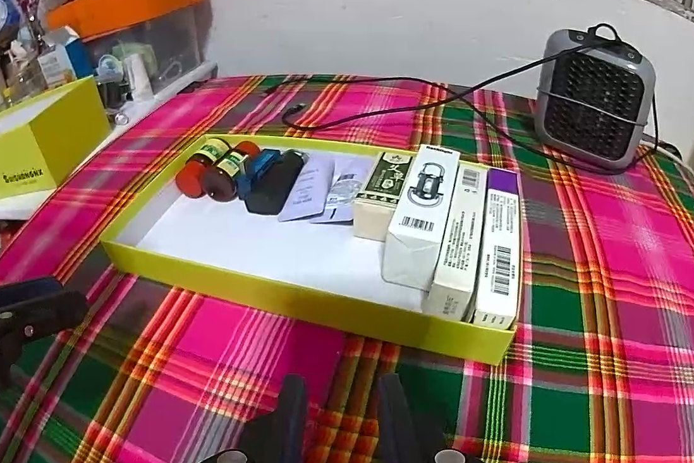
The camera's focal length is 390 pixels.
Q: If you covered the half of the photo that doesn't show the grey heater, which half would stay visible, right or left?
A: right
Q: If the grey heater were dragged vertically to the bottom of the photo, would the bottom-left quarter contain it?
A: no
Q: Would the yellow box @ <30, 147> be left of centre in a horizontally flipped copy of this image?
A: no
